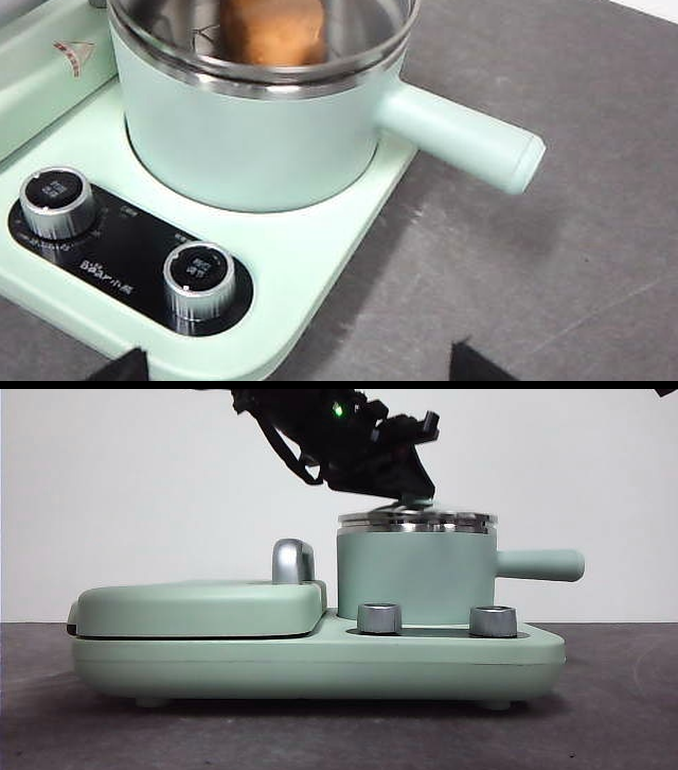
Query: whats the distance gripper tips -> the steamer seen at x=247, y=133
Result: 18.9 cm
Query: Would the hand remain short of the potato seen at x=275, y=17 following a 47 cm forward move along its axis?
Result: no
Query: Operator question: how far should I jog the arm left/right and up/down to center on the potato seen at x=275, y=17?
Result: left 1.2 cm / up 5.0 cm
